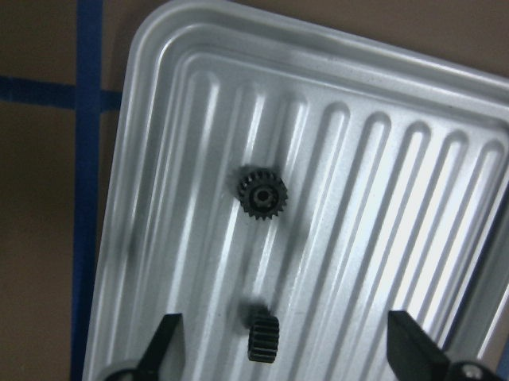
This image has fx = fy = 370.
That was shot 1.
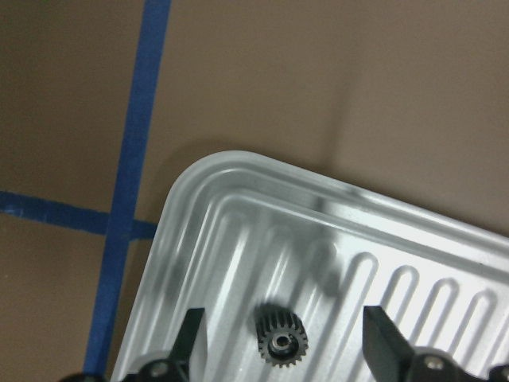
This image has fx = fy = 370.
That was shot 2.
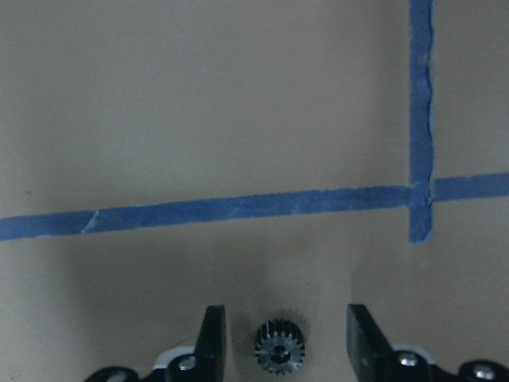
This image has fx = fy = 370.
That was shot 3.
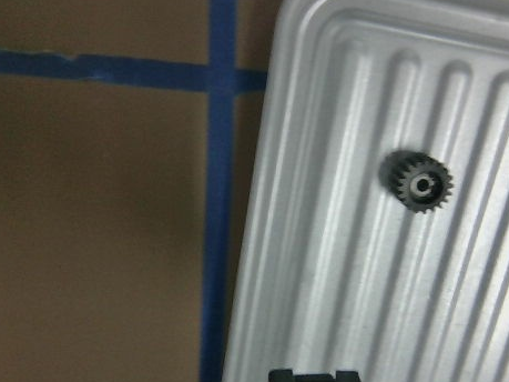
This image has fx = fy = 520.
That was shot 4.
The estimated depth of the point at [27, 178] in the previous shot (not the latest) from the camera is 15.5 centimetres.
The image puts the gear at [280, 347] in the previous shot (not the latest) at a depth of 16.6 centimetres.
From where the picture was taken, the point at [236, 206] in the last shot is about 20.7 centimetres away.
